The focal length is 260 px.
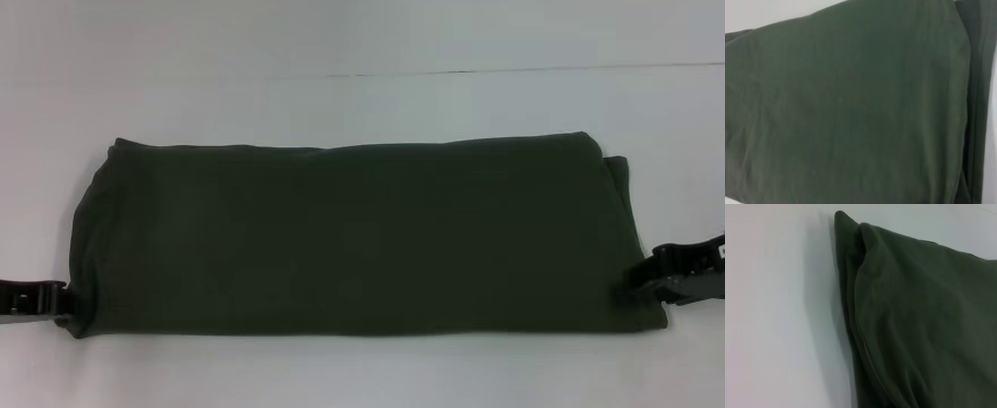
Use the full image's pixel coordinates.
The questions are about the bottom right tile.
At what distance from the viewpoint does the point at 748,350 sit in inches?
6.79

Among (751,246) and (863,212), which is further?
(863,212)

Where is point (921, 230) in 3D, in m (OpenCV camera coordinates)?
(0.081, -0.100, 0.335)

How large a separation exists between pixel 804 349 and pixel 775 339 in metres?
0.022

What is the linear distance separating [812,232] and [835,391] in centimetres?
14.6

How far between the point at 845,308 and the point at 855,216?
117mm

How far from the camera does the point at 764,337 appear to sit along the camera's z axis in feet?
0.594

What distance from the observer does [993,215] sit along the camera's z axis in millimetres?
458

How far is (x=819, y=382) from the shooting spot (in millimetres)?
185

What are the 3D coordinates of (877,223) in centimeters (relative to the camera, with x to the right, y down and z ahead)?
(2.3, -9.7, 29.9)

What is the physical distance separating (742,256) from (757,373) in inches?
3.61

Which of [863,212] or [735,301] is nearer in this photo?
[735,301]

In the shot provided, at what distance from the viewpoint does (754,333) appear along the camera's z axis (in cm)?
17.9

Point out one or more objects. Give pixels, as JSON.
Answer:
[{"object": "shirt", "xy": [916, 318]}]

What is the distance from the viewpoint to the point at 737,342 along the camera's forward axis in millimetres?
172

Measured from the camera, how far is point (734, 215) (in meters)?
0.214

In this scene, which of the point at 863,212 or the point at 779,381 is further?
the point at 863,212

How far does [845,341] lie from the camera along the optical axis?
0.210m
